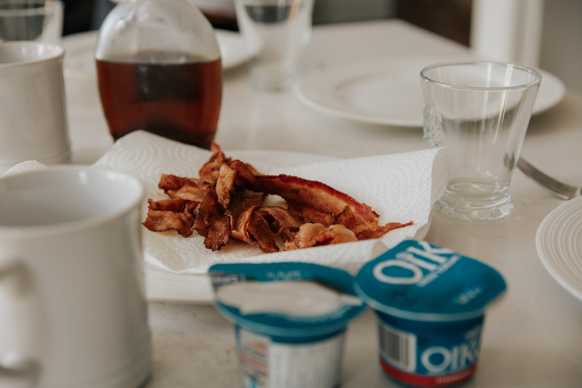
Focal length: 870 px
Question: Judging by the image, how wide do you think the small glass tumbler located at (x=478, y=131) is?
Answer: About 3.1 inches.

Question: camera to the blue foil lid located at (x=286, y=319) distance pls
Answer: About 17.2 inches.

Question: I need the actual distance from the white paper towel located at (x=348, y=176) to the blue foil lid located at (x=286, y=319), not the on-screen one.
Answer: About 9.6 inches.

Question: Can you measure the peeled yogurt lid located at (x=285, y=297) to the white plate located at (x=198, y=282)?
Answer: About 3.7 inches.

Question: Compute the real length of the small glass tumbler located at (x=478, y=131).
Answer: About 4.8 inches.

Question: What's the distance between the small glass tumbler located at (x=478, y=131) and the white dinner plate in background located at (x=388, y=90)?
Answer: About 14.2 inches.

